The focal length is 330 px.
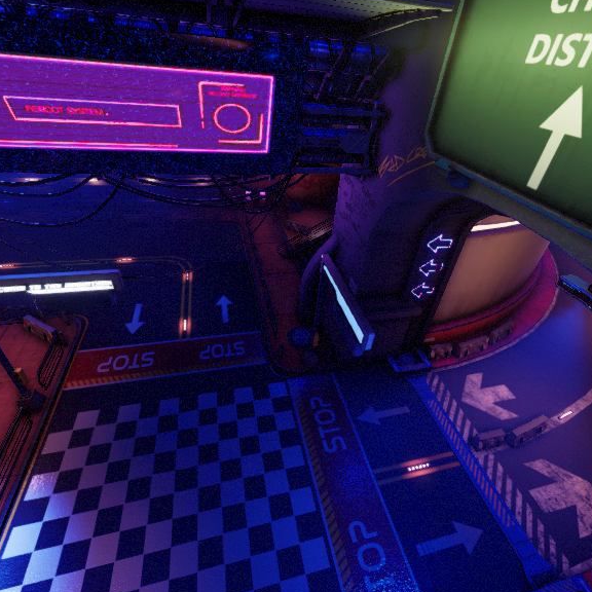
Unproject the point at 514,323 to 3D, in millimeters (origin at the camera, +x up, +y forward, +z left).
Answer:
(-1935, 23661, -15924)

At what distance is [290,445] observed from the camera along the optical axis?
1555 centimetres

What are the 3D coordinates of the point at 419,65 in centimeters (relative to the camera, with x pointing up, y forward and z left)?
(748, 1028, -401)

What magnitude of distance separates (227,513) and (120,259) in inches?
829

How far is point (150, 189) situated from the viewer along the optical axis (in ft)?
112

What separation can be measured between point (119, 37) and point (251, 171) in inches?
208

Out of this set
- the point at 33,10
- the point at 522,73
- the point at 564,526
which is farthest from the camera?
the point at 564,526

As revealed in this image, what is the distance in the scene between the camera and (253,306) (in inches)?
915

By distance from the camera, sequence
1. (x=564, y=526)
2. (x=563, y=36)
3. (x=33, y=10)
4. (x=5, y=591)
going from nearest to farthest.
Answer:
(x=563, y=36) < (x=33, y=10) < (x=5, y=591) < (x=564, y=526)

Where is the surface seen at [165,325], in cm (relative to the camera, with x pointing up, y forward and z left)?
(-181, 2120, 824)

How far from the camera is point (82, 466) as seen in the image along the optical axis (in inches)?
563

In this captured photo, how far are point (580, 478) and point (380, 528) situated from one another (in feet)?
33.0

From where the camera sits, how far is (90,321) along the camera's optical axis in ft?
69.0

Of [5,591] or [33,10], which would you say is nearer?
[33,10]

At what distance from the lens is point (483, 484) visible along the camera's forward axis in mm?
14648

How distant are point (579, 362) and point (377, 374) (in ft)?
45.3

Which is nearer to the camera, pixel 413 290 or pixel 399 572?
pixel 399 572

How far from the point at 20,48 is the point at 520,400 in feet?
82.7

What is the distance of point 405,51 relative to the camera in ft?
35.9

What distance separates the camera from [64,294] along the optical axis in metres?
12.8

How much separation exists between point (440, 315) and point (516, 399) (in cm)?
607

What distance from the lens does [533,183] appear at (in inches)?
249
